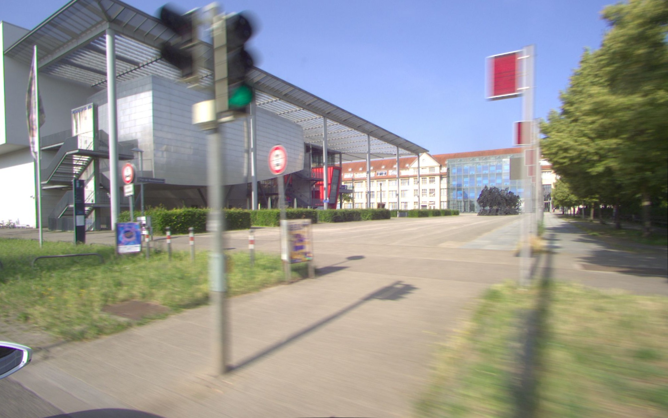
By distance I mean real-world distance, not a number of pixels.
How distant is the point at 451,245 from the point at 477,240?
232 centimetres

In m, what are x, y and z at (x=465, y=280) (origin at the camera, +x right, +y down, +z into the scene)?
(2.70, 1.28, 7.04)

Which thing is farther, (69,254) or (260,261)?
(69,254)

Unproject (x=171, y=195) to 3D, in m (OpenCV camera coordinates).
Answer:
(-23.56, -2.80, 49.45)

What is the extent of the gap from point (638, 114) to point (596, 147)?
7013 mm

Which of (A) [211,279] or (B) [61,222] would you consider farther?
(B) [61,222]

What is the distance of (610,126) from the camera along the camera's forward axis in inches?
362

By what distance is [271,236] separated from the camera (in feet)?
63.2

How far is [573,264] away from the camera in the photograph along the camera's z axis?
851cm

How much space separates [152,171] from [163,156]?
1690 mm

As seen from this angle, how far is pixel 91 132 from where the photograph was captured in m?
30.0

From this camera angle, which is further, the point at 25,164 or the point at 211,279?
the point at 25,164

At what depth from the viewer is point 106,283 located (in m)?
6.78

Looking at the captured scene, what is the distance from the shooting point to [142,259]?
10.0 metres

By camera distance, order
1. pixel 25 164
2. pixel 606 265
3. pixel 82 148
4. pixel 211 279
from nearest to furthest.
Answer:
pixel 211 279 → pixel 606 265 → pixel 82 148 → pixel 25 164

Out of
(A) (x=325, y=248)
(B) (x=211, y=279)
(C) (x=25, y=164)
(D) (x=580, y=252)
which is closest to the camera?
(B) (x=211, y=279)

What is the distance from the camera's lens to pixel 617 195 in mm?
17874

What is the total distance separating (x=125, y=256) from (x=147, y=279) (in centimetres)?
385

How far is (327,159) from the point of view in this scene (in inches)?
2178

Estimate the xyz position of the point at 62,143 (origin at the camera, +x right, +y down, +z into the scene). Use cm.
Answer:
(-2733, -691, 3435)

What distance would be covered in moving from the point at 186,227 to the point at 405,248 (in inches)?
615

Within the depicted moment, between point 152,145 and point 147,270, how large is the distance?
27777 mm

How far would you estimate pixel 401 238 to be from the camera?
16.1 meters
